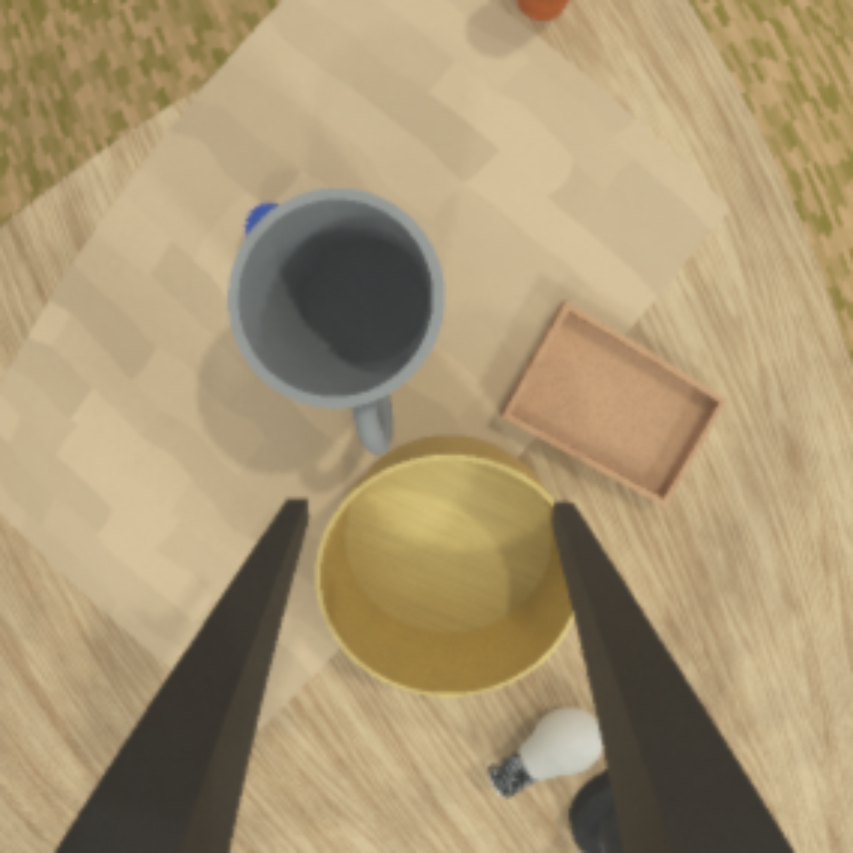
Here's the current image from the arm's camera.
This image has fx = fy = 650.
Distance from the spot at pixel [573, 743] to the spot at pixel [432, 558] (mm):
140
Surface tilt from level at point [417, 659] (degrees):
87
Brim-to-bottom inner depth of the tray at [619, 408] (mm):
12
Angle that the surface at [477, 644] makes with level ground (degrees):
85
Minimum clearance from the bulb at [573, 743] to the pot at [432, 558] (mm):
66
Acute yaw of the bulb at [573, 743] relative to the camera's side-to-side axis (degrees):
39
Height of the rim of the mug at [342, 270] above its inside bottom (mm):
100
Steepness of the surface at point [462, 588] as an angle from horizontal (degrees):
0
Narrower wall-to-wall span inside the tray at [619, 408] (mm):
62
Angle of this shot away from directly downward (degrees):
11
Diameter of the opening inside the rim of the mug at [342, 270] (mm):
75
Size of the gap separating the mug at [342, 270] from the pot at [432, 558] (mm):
7
